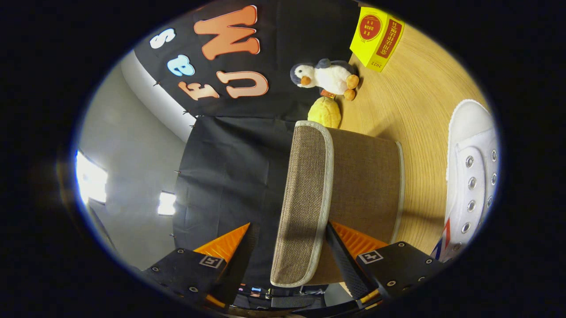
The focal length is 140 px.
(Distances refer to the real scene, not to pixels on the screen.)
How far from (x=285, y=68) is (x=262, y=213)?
1.038 meters

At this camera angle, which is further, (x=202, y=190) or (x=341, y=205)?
(x=202, y=190)

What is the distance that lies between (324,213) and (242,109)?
3.668 ft

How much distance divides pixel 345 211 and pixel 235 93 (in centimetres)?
99.3

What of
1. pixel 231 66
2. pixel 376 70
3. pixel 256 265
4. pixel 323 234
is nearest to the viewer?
pixel 323 234

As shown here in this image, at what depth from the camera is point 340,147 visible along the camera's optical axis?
0.174 meters

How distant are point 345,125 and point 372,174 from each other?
0.327 metres

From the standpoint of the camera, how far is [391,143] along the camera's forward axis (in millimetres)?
177

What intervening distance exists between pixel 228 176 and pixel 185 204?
0.528 m

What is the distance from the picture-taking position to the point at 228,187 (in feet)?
3.351

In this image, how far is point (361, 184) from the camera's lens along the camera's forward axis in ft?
0.528

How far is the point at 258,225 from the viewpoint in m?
0.947

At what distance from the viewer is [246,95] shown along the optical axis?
0.831m

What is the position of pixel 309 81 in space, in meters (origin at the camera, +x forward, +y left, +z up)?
(0.369, -0.065, 0.288)

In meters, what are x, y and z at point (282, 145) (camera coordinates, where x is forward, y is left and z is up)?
(1.089, 0.044, 0.164)

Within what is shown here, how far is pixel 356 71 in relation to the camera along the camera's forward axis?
0.332 metres

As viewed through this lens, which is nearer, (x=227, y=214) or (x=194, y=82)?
(x=194, y=82)

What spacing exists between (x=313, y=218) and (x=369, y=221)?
7.9 cm

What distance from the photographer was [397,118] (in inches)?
6.77

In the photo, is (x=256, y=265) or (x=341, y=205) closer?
(x=341, y=205)

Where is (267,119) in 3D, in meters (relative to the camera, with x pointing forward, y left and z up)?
(1.069, 0.162, 0.400)

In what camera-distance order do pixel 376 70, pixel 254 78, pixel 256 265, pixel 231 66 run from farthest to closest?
pixel 256 265 → pixel 254 78 → pixel 231 66 → pixel 376 70

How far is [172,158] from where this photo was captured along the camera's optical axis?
2.058 metres
